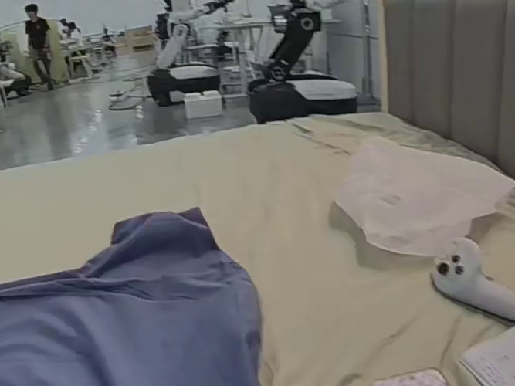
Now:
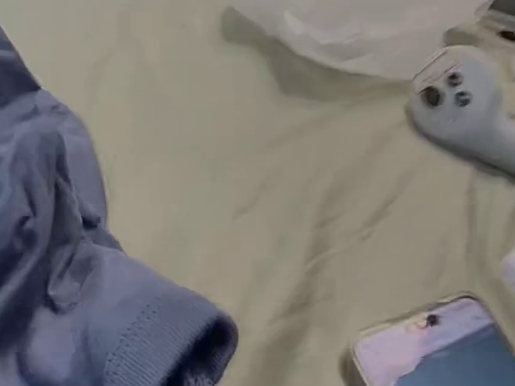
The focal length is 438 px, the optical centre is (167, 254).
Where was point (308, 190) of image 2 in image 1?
[364, 320]
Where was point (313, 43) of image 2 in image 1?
[380, 236]
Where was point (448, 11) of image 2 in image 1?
[474, 206]
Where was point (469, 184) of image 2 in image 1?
[457, 318]
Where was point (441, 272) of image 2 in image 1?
[424, 360]
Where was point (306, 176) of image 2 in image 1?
[364, 313]
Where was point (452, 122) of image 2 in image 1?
[452, 283]
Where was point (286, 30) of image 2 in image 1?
[365, 227]
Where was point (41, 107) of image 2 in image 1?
[223, 262]
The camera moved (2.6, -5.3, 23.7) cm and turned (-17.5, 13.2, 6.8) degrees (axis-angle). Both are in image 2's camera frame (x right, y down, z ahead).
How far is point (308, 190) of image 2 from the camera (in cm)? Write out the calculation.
Match in image 1: (364, 320)
Lens distortion: too large to triangulate
Estimated depth ≈ 22.6 cm
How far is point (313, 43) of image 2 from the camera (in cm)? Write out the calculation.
Match in image 1: (380, 236)
Lens distortion: too large to triangulate
Estimated depth ≈ 28.6 cm
